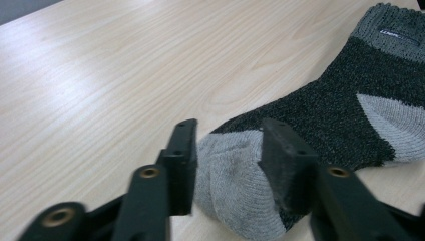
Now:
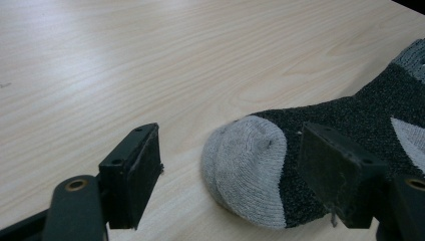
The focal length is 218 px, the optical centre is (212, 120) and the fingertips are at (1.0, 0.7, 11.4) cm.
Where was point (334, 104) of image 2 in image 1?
[302, 93]
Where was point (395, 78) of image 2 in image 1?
[355, 52]
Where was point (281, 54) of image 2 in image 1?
[247, 48]
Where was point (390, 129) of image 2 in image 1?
[357, 106]
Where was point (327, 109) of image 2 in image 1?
[297, 100]
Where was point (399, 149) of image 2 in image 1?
[366, 124]
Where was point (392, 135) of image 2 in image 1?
[359, 111]
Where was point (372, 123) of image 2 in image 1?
[341, 103]
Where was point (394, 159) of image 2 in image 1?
[362, 135]
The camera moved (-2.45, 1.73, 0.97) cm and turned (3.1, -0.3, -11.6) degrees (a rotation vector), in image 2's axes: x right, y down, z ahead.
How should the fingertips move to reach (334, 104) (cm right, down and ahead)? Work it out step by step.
In image 1: (302, 93)
Lens distortion: small
Without the rotation = (302, 93) rotated by (-3.1, 0.3, 11.6) degrees = (305, 123)
Disparity in x = 305 − 334 = -29 px
Pixels from centre = 305 − 212 = 93 px
Depth = (focal length × move right − pixels from centre × move ahead) / disparity = (218 × (-2.45) − 93 × 0.97) / (-29) = (-534.1 − 90.21) / (-29) = -624.31 / (-29) = 21.5 cm
Right of the camera = (x − centre x) × depth / focal length = (334 − 212) × 21.5 / 218 = 12.0 cm
Down from the camera = (y − centre y) × depth / focal length = (104 − 120) × 21.5 / 218 = -1.6 cm
Offset = (right, down, depth) − fingertips = (12.0, -1.6, 21.5) − (1.0, 0.7, 11.4) = (11.0, -2.3, 10.1) cm
Is that point where the fingertips would close? no
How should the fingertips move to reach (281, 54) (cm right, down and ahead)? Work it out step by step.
In image 1: (247, 48)
Lens distortion: small
Without the rotation = (247, 48) rotated by (-3.1, 0.3, 11.6) degrees = (260, 69)
Disparity in x = 260 − 281 = -21 px
Pixels from centre = 260 − 212 = 48 px
Depth = (focal length × move right − pixels from centre × move ahead) / disparity = (218 × (-2.45) − 48 × 0.97) / (-21) = (-534.1 − 46.56) / (-21) = -580.66 / (-21) = 27.7 cm
Right of the camera = (x − centre x) × depth / focal length = (281 − 212) × 27.7 / 218 = 8.8 cm
Down from the camera = (y − centre y) × depth / focal length = (54 − 120) × 27.7 / 218 = -8.4 cm
Offset = (right, down, depth) − fingertips = (8.8, -8.4, 27.7) − (1.0, 0.7, 11.4) = (7.8, -9.1, 16.3) cm
Is that point where the fingertips would close? no
